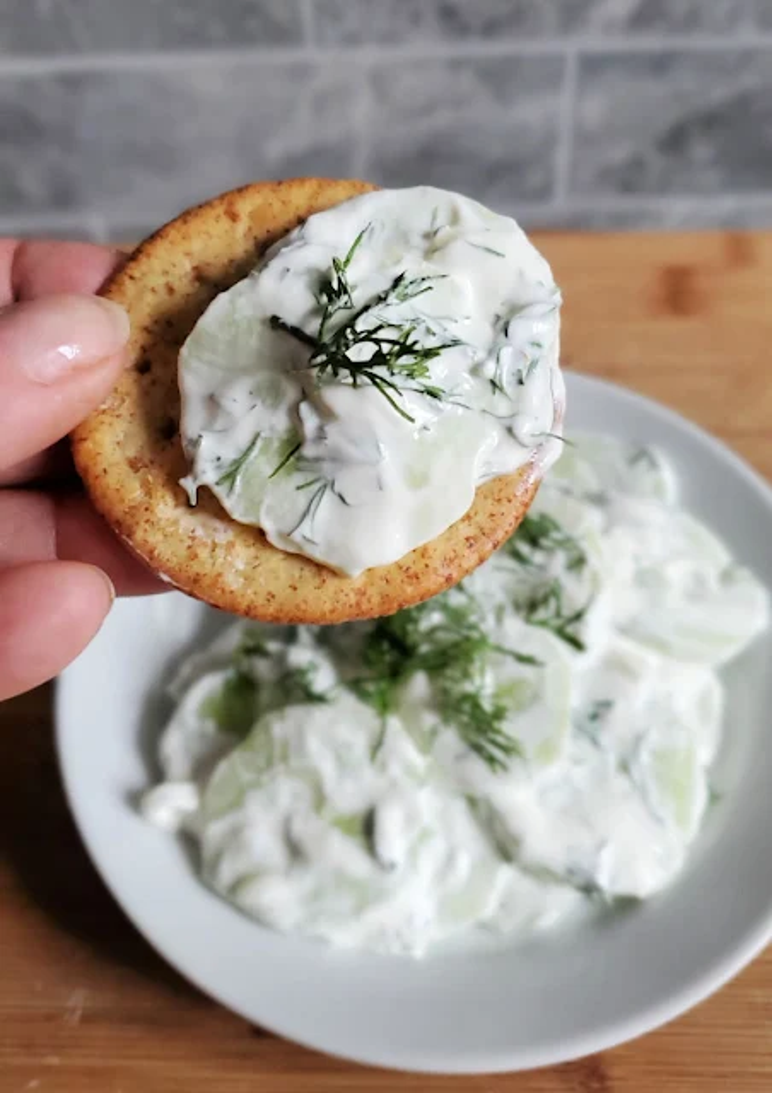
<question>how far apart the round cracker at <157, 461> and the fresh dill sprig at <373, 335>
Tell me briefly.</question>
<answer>Close to 3.8 cm.</answer>
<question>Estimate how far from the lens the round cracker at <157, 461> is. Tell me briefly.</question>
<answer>Approximately 24.4 cm.</answer>
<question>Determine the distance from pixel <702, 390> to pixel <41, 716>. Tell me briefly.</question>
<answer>It comes to 14.4 cm.</answer>
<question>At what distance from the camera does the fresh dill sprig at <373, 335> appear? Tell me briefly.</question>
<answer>Around 22.9 cm.</answer>
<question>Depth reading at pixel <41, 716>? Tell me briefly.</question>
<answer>About 29.8 cm.</answer>
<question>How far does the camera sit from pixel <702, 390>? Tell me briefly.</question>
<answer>Approximately 34.0 cm.</answer>
